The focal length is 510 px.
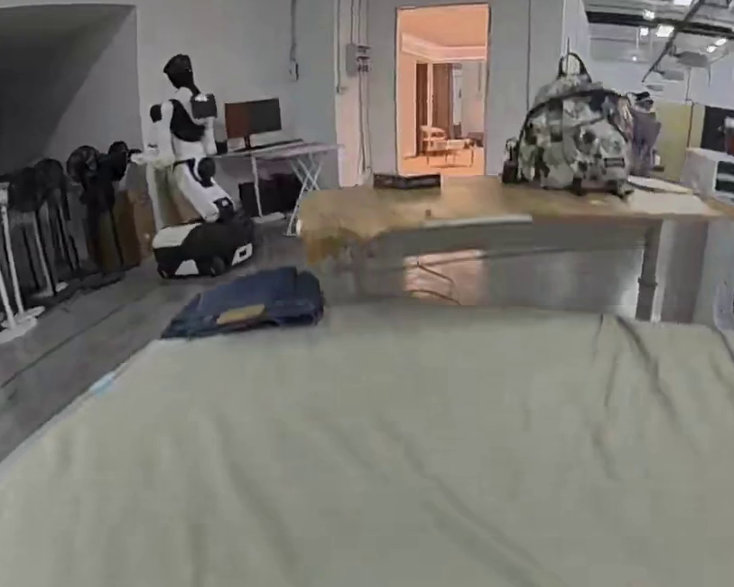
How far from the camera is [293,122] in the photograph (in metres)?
6.090

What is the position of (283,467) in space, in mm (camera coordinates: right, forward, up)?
(-90, 504, -169)

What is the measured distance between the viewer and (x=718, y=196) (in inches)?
43.58

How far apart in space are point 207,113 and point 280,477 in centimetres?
359.7

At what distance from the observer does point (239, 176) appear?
18.089 feet

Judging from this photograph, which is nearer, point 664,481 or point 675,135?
point 664,481

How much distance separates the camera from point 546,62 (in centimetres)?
556.4

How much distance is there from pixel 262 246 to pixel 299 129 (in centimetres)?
230.0

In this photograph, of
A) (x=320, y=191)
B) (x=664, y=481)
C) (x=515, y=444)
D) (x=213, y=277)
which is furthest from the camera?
(x=213, y=277)

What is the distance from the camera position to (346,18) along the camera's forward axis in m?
5.794

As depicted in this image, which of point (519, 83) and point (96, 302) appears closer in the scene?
point (96, 302)

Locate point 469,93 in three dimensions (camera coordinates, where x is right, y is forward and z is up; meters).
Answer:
(1.191, 6.581, 2.698)

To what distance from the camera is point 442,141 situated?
696.1cm

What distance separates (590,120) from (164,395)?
1005 millimetres

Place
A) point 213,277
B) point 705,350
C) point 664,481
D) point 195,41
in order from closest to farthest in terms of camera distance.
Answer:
point 664,481 → point 705,350 → point 213,277 → point 195,41

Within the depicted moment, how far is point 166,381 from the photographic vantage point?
0.726m

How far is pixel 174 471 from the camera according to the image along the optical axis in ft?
1.707

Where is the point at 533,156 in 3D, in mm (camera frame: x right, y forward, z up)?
(365, 1152, 332)

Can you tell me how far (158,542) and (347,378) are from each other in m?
0.320

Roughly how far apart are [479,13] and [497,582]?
6695 millimetres

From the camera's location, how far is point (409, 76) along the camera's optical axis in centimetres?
667.4

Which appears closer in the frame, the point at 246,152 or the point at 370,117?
the point at 246,152

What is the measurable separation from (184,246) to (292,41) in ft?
11.445
